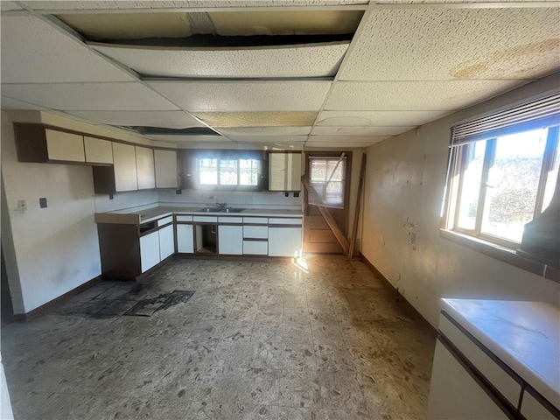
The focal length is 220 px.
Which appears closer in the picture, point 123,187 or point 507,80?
point 507,80

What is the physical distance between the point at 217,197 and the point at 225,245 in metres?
1.11

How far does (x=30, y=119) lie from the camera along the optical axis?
2330mm

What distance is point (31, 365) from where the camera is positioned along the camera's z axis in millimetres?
1877

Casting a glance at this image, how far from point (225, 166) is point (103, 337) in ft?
10.4

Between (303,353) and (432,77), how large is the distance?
7.62 feet

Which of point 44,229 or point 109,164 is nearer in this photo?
point 44,229

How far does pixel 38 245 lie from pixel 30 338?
3.18 feet

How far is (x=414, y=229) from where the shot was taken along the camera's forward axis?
266cm

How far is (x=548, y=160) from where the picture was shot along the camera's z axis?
1.35 m

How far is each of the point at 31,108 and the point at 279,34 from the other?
107 inches

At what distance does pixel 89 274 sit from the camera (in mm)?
3211

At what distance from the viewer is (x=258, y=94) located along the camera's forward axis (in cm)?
167

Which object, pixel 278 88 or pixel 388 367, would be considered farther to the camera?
pixel 388 367

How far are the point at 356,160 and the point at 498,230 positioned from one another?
308 cm

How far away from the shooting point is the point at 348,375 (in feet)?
5.94

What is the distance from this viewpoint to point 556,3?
2.65ft

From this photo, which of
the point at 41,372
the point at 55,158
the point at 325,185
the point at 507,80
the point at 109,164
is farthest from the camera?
the point at 325,185

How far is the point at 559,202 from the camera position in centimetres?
126

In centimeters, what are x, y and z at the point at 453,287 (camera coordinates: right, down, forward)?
(155, 69, 200)

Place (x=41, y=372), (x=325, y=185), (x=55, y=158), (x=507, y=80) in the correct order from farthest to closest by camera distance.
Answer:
(x=325, y=185) → (x=55, y=158) → (x=41, y=372) → (x=507, y=80)

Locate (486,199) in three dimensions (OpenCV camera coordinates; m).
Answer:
(1.65, -0.09, 1.80)

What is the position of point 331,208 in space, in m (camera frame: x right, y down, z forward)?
(1.06, -0.03, 4.65)
